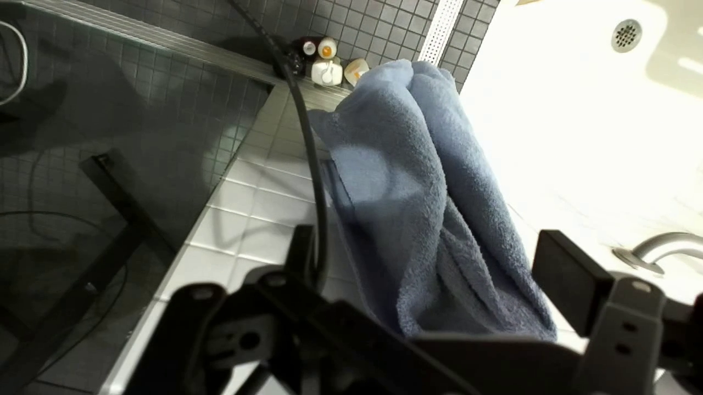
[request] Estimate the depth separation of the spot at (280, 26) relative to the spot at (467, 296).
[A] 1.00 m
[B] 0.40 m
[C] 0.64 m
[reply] A
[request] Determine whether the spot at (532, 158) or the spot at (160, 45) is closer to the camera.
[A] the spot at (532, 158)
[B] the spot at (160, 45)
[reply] B
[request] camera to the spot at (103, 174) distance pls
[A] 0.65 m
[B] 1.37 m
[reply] B
